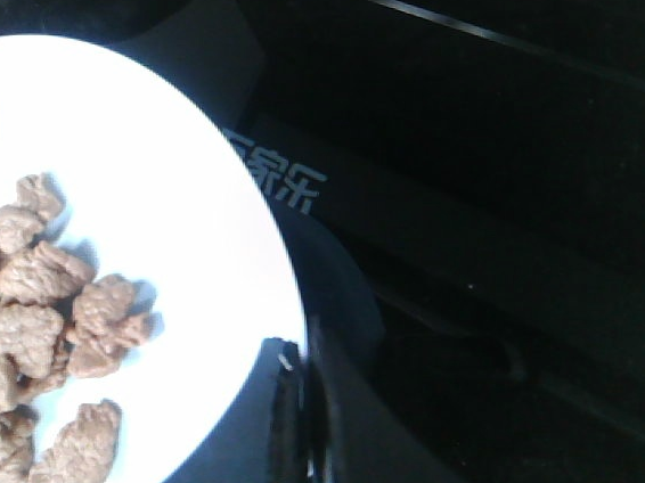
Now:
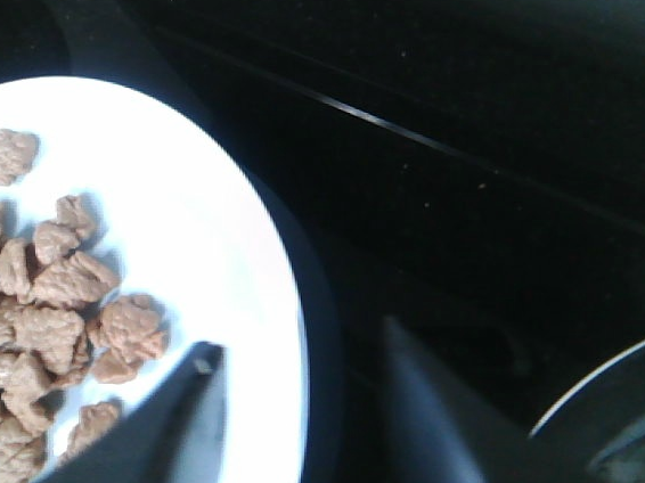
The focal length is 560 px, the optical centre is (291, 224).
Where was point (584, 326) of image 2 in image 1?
out of view
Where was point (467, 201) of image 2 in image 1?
out of view
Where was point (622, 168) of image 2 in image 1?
out of view
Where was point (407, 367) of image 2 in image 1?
on the gripper
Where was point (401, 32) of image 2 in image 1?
out of view
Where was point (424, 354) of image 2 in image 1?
on the gripper
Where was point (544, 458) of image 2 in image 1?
on the gripper
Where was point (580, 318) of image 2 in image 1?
out of view
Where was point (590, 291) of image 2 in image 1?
out of view
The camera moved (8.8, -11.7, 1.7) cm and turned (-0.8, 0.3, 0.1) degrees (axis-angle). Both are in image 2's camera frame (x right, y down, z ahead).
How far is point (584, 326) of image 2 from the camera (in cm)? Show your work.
In image 1: out of view, so can't triangulate
Depth ≈ 14.4 cm
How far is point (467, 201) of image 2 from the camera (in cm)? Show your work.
In image 1: out of view, so can't triangulate
Depth ≈ 16.0 cm
